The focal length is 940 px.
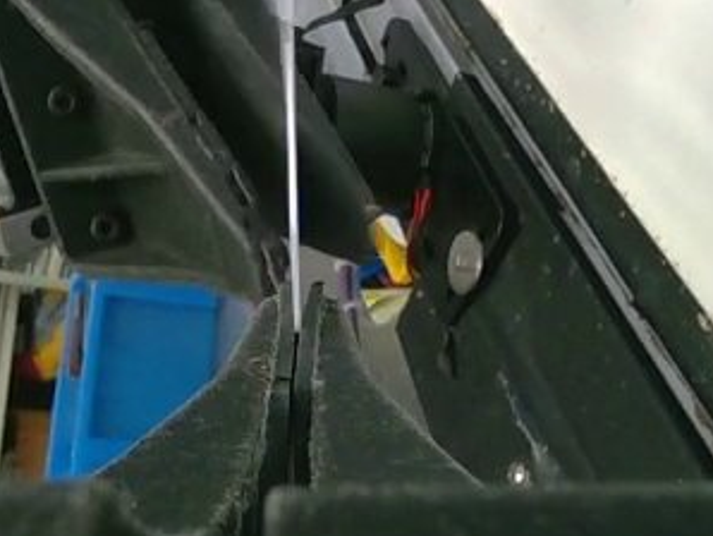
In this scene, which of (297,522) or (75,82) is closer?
(297,522)

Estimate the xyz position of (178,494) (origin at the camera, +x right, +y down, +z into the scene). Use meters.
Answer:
(-0.014, 0.018, 0.076)

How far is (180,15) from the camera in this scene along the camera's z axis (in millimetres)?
192

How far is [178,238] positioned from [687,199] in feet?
0.619

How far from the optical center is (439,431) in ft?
1.446

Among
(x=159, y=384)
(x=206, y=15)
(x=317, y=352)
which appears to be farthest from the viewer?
(x=159, y=384)

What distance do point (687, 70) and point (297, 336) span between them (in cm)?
23.8

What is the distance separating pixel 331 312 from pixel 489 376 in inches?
11.10

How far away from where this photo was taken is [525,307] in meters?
0.392

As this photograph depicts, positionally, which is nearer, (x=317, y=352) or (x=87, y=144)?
(x=317, y=352)

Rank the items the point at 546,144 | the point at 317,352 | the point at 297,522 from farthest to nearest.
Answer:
the point at 546,144 > the point at 317,352 > the point at 297,522

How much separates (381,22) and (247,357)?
49.1 centimetres

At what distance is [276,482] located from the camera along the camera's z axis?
8.7cm

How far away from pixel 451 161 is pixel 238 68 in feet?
0.928

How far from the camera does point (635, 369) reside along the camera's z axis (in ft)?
1.069

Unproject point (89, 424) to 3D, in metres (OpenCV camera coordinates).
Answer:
(-0.217, 0.126, 0.770)

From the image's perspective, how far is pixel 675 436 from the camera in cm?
30.5

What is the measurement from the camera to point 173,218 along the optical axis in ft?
0.626

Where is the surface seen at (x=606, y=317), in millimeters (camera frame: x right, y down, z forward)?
(90, 17, 343)

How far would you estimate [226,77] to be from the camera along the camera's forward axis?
0.183 m

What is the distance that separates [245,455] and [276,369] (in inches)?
1.00

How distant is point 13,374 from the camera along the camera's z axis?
2.577 metres

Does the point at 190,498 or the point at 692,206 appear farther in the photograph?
the point at 692,206
